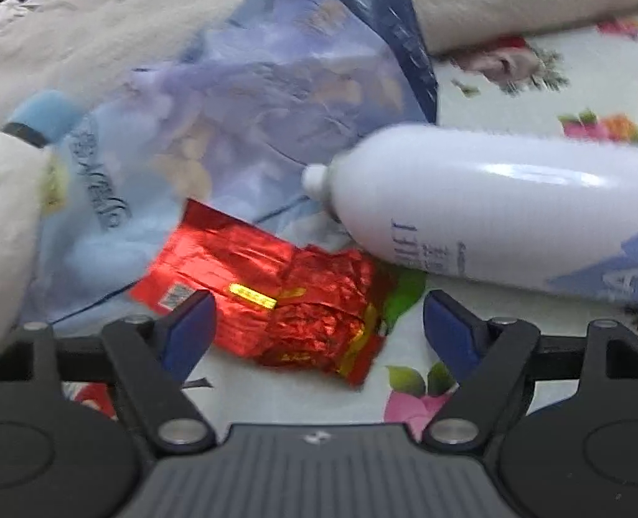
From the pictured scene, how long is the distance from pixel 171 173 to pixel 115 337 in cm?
14.4

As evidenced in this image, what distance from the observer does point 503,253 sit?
0.505ft

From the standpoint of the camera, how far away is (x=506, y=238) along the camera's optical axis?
151 millimetres

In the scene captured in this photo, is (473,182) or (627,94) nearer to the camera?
(473,182)

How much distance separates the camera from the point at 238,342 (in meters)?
0.179

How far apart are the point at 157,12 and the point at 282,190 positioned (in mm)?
252

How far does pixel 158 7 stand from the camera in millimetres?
360

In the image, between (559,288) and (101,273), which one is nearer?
(559,288)

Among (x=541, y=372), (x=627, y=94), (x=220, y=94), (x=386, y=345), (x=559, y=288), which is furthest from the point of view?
(x=627, y=94)

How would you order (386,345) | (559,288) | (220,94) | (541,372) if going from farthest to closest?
(220,94) > (386,345) > (559,288) > (541,372)

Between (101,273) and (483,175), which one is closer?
(483,175)

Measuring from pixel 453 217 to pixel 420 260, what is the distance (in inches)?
0.94

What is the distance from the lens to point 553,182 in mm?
141

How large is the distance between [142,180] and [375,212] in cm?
11.4

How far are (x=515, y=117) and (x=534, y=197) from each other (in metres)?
0.131

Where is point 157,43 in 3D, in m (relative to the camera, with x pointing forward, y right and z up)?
(0.291, -0.118, 0.152)

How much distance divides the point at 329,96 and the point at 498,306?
0.114 m

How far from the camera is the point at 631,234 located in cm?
12.6

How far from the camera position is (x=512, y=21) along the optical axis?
0.302 metres

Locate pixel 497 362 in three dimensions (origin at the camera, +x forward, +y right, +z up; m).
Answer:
(0.079, 0.032, -0.020)

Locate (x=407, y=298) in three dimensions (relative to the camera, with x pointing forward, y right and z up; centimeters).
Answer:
(18.9, 3.6, -1.7)

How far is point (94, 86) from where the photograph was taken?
0.288m

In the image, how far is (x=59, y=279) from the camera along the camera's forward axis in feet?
0.659
